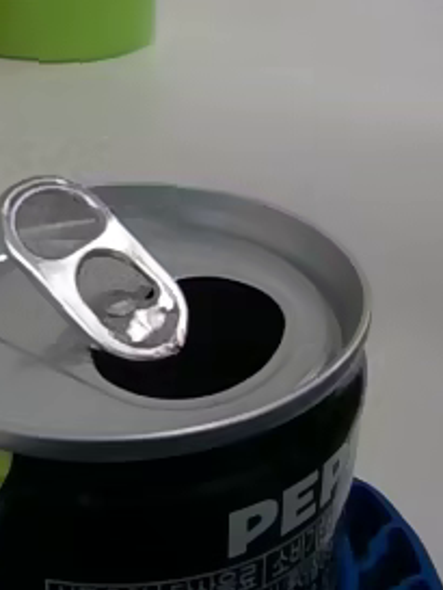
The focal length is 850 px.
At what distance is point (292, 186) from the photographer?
0.421 m

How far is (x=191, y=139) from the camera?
462mm

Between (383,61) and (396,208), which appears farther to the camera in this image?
(383,61)

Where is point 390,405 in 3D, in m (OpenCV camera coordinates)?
(0.053, 0.034, 0.282)

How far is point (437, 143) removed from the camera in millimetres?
481

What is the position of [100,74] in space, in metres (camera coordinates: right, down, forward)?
(-0.078, -0.144, 0.538)

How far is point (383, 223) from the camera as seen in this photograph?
0.395m

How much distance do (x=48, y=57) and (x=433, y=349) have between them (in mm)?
353

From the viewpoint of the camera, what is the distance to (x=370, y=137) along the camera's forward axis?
48.0 cm

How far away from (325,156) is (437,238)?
9.3 cm

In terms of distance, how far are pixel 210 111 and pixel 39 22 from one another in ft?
0.453

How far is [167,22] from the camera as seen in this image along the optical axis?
2.132 feet

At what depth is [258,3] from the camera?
0.720 m

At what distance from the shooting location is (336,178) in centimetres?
43.2

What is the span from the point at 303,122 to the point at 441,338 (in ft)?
0.695

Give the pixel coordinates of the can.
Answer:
(119,444)
